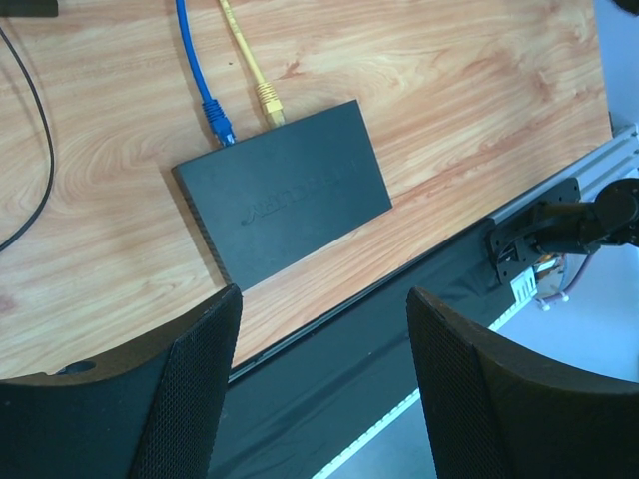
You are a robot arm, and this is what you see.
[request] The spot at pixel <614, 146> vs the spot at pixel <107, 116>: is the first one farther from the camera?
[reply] Yes
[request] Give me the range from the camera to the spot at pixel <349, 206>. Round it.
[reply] 33 cm
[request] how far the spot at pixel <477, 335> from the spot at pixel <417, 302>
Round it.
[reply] 4 cm
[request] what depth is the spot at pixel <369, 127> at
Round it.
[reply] 36 cm
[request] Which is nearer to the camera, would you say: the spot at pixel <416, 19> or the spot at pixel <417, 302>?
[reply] The spot at pixel <417, 302>
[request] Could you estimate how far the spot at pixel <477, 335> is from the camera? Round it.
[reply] 10 cm
